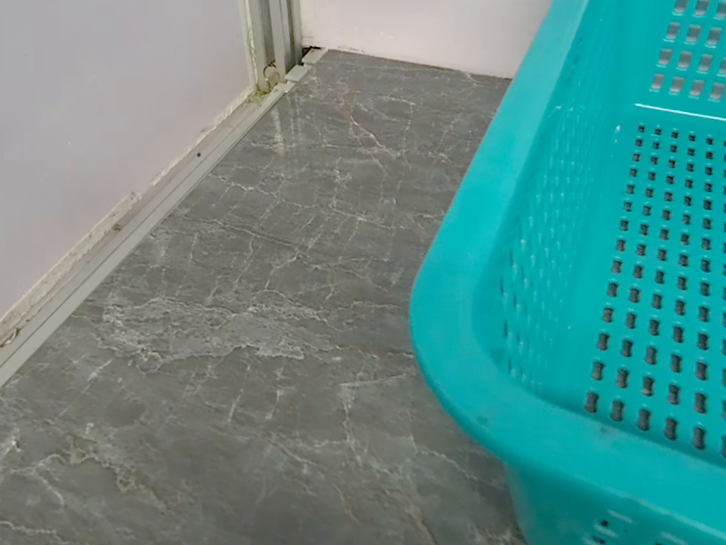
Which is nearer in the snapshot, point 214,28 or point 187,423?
point 187,423

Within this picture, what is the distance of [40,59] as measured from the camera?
0.289 metres

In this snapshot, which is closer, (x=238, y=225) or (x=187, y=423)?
(x=187, y=423)

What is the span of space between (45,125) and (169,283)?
10.8cm

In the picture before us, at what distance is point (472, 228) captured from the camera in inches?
5.62

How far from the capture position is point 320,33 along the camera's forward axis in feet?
1.602

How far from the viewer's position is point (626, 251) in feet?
0.945

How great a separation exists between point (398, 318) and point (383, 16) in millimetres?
281

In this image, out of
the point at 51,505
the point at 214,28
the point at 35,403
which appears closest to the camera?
the point at 51,505

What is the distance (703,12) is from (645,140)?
0.234 ft

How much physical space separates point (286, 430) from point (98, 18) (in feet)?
0.783

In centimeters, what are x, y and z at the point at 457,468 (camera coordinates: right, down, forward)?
(3.3, 6.5, 21.7)

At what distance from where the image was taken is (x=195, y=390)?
0.787ft

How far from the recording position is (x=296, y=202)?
324mm

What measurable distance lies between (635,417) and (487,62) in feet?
0.966

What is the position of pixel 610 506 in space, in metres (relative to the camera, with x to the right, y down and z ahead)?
(0.040, 0.036, 0.101)

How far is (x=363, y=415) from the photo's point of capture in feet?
0.760

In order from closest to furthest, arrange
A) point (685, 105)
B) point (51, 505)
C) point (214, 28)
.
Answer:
point (51, 505), point (685, 105), point (214, 28)

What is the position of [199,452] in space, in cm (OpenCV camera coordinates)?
(-6.2, 6.2, 22.2)

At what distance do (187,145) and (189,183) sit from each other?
0.306ft

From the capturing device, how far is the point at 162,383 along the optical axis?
0.796 feet

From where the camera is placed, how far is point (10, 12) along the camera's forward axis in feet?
0.878

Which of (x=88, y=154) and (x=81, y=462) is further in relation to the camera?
(x=88, y=154)
